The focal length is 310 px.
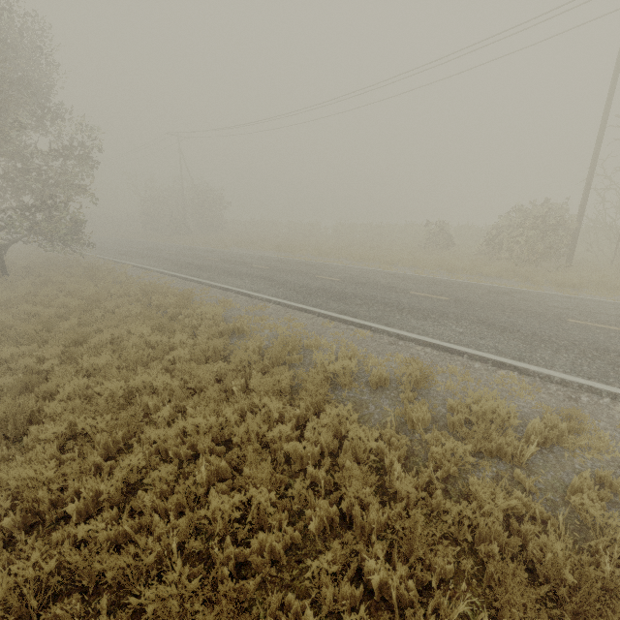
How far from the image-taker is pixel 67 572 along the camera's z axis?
3641 mm

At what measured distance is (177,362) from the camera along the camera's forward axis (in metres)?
7.75

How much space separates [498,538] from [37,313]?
1528 cm

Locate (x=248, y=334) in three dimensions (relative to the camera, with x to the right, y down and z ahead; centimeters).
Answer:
(-189, 76, 953)

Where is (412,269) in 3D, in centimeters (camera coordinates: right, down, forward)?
(586, -230, 1777)

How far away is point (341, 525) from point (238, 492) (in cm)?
144

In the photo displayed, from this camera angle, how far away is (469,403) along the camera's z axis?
17.8ft

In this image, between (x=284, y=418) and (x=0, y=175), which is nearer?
(x=284, y=418)

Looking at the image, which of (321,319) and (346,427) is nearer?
(346,427)

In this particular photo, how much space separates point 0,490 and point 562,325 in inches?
508

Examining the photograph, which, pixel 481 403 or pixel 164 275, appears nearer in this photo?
pixel 481 403

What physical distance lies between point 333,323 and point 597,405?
6433mm

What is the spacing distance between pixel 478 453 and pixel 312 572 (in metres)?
3.08

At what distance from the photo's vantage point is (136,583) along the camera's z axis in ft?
11.1

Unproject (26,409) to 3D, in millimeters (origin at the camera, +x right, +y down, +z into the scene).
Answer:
(-5384, 1887, 5891)

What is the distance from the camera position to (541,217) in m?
16.0

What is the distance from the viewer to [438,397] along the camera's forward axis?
6348mm

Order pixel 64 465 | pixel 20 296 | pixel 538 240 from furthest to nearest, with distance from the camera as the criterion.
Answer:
pixel 538 240
pixel 20 296
pixel 64 465

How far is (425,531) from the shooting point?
3508 millimetres

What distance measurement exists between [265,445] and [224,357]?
3573mm

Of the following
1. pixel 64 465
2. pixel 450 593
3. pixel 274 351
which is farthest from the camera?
pixel 274 351

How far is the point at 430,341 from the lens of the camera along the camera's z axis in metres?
8.49
